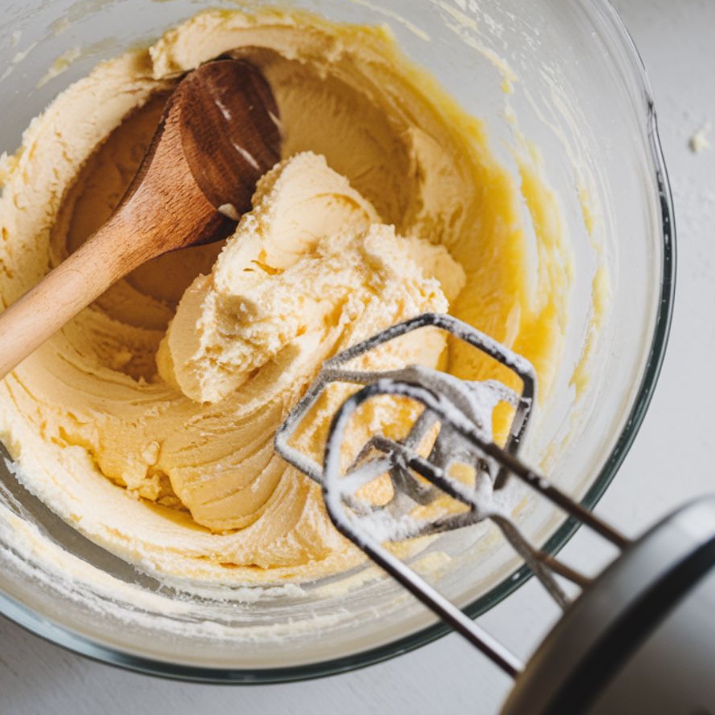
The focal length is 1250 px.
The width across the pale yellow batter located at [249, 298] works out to 17.0 centimeters.
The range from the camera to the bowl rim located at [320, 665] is 32.1 centimeters.
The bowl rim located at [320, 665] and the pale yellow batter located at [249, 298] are 9.8 centimeters apart.
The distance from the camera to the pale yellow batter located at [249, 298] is 34.9 centimeters.
